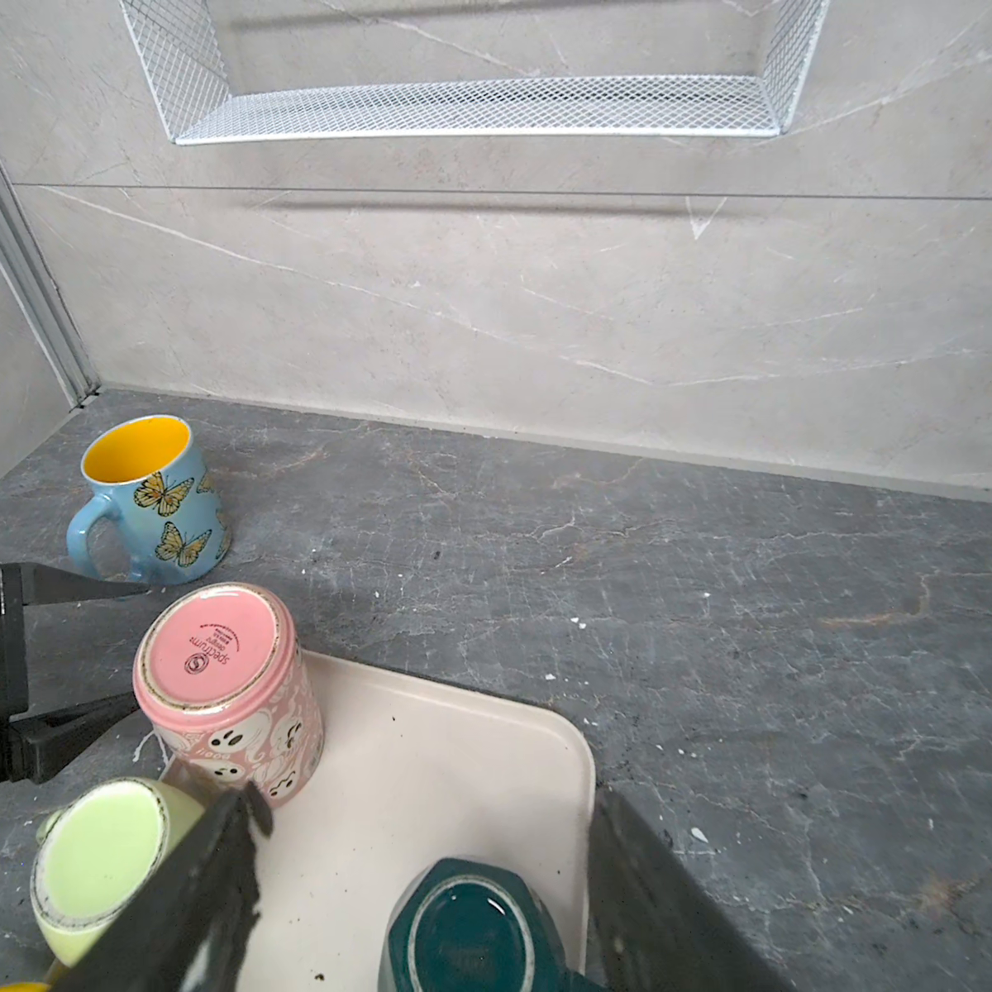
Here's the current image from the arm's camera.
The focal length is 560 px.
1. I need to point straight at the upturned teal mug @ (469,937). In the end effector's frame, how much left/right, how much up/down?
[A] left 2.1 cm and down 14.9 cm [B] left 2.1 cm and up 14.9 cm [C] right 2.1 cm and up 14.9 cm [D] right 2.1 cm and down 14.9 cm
D
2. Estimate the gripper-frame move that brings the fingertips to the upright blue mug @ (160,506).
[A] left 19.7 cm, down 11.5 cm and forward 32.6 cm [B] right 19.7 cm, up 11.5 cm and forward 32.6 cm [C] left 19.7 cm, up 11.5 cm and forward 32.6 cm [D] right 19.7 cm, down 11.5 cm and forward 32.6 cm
A
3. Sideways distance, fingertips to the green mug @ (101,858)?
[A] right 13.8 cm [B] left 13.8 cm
B
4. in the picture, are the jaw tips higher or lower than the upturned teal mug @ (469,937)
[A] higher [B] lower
A
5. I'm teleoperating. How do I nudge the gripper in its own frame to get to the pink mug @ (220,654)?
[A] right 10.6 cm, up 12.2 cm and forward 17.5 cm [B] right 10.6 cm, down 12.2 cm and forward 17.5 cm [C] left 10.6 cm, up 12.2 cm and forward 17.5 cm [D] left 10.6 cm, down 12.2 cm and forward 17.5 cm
D
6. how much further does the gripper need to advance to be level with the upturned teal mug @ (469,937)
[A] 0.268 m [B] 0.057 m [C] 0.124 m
B
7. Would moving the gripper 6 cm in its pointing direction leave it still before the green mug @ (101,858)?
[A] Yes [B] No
A
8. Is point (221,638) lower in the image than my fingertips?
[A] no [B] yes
A
